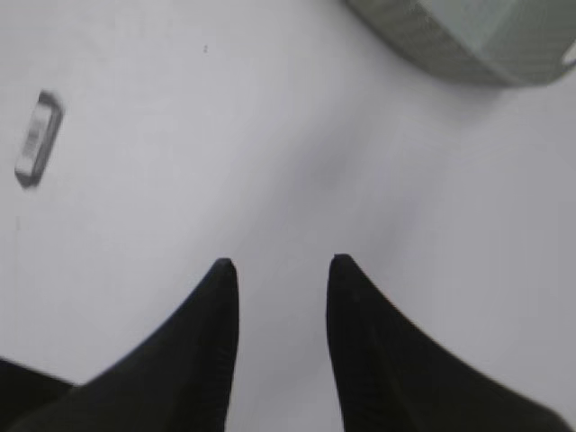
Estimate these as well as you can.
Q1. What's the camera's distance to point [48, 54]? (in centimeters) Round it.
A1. Its depth is about 27 cm.

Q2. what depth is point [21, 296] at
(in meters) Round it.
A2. Depth: 0.29 m.

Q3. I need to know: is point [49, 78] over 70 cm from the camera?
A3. no

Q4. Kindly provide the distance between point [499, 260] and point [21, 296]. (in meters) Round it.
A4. roughly 0.36 m

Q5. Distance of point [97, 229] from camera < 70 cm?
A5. yes

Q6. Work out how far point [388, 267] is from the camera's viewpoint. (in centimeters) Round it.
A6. 35 cm, roughly.

